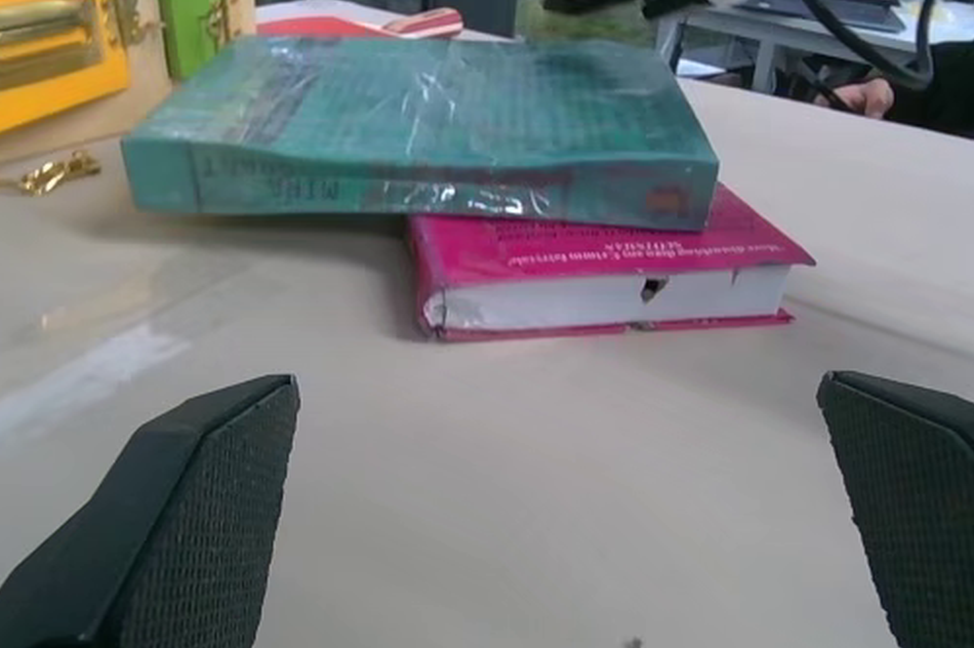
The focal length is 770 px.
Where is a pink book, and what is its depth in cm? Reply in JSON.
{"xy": [496, 278], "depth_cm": 27.9}
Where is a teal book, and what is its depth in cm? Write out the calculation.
Location: (565, 131)
Edges: (148, 118), (706, 138)
Span in pixels = √((706 − 148)² + (138 − 118)²) = 558 px
Actual span ≈ 23.8 cm
Depth = focal length × actual span ÷ span in pixels = 770 × 23.8 ÷ 558 = 32.8 cm
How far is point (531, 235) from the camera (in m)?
0.307
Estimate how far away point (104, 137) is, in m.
0.403
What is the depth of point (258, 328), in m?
0.276
